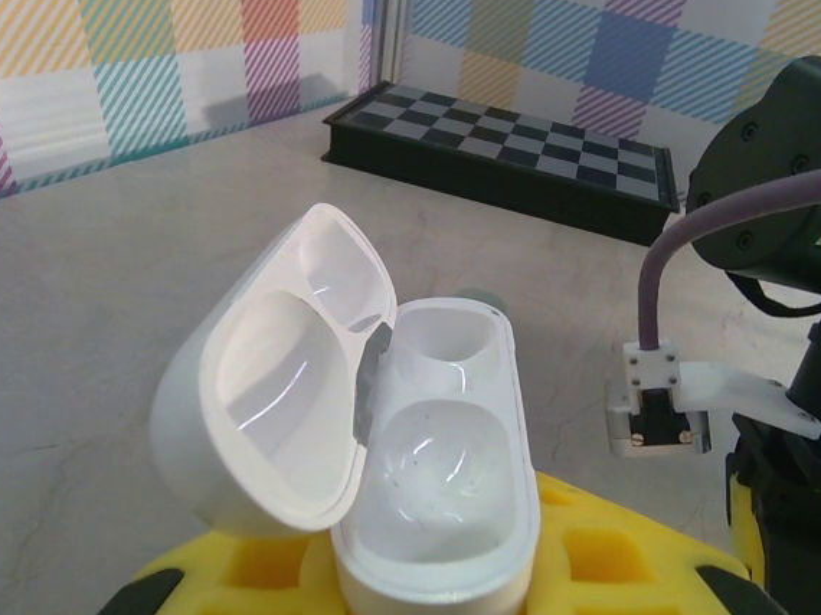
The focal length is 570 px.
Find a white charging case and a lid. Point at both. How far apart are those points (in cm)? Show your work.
White charging case: pixel (304, 418), depth ≈ 5.9 cm
Lid: pixel (259, 421), depth ≈ 5.4 cm
Offset in the image plane ≈ 0.3 cm
Depth offset = 5.9 - 5.4 = 0.5 cm
Distance = √(offset in the image plane² + depth offset²) = √(0.3² + 0.5²) = 0.6 cm
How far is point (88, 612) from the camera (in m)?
0.22
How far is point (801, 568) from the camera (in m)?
0.21
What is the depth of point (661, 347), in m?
0.22
